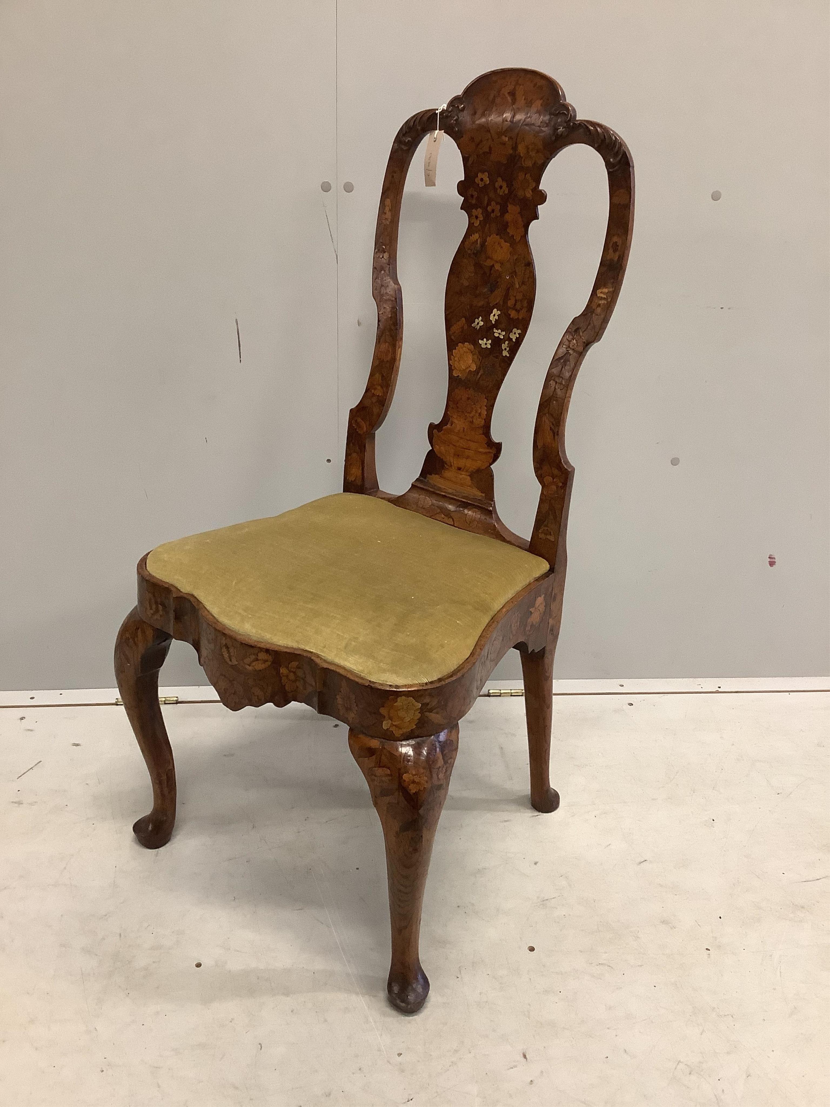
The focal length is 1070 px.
**In this image, which is closer: the cabriole front leg at (406, 839) or the marquetry inlaid chair at (421, 548)?
A. the marquetry inlaid chair
B. the cabriole front leg**
B. the cabriole front leg

**Give me the depth of the string on tag.
A. 0.7 meters
B. 1.0 meters
C. 1.5 meters
D. 0.5 meters**
C. 1.5 meters

**how far apart the cabriole front leg at (406, 839) and the marquetry inlaid chair at (421, 548)
A. 0.4 meters
B. 0.8 meters**
A. 0.4 meters

**between pixel (446, 941) and pixel (44, 224) which is further from camera
A. pixel (446, 941)
B. pixel (44, 224)**
B. pixel (44, 224)

**Verify: pixel (284, 823) has smaller depth from the camera than the upholstered seat at (353, 586).
A. Yes
B. No**
B. No

**What's the as-the-crow-flies distance from the upholstered seat at (353, 586) to the string on tag at (433, 151)?
A. 0.6 meters
B. 1.0 meters**
A. 0.6 meters

**what is distance of pixel (429, 792) to the camera
A. 0.8 meters
B. 0.6 meters
C. 1.2 meters**
C. 1.2 meters

**How far from pixel (429, 792) is pixel (284, 823)?
A. 0.1 meters
B. 0.3 meters
C. 0.5 meters
D. 1.0 meters**
C. 0.5 meters

